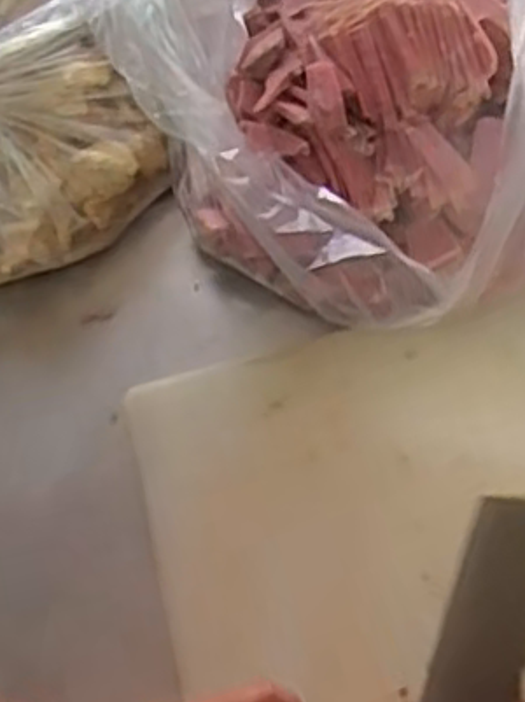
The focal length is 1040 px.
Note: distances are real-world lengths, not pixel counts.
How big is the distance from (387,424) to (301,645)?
12.8 centimetres

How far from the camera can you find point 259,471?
614 mm

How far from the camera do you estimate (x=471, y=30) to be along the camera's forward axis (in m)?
0.602

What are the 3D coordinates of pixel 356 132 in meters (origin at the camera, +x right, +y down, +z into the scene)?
(0.056, -0.130, 0.605)

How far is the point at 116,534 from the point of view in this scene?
0.616 meters

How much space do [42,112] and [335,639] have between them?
0.359 metres

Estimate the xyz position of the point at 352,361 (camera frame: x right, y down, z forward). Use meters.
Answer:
(0.054, 0.005, 0.624)

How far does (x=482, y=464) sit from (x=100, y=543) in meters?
0.220

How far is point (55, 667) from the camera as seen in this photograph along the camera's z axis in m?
0.593

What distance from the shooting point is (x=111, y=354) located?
656 millimetres

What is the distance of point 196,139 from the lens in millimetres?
564

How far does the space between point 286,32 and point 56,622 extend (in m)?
0.379

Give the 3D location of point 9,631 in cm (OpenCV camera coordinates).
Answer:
(-13.4, 14.8, 59.9)

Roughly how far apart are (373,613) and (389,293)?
0.561ft

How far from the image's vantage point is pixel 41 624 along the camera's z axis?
602mm

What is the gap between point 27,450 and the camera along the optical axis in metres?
0.633

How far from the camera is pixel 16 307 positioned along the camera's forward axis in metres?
0.684
